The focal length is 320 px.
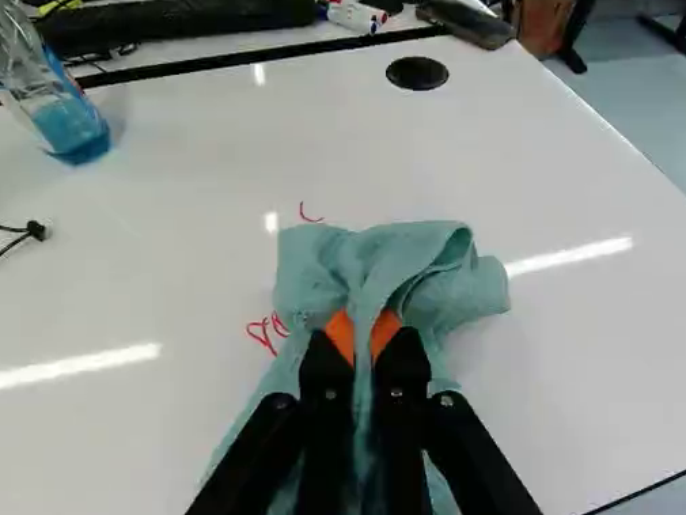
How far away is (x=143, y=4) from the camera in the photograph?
55.4 cm

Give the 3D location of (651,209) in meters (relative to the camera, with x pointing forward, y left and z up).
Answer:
(0.311, -0.315, 0.049)

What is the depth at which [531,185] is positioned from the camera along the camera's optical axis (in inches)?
13.31

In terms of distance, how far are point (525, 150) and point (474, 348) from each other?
0.257 meters

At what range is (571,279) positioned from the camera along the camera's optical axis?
0.273m

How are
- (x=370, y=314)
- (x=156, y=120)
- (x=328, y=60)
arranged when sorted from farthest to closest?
(x=328, y=60)
(x=156, y=120)
(x=370, y=314)

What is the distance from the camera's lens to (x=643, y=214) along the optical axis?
0.309 meters

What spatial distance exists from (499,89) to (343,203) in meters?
0.298

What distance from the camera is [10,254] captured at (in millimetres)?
317

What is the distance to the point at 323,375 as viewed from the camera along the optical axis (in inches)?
4.99

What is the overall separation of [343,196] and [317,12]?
1.334 ft

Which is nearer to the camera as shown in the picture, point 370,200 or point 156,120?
point 370,200

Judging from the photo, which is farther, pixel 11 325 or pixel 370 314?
pixel 11 325

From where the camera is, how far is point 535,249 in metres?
0.292

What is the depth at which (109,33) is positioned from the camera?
0.516 metres

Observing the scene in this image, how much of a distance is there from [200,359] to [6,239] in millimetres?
253

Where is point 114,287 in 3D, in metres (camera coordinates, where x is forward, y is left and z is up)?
(0.291, 0.199, -0.026)
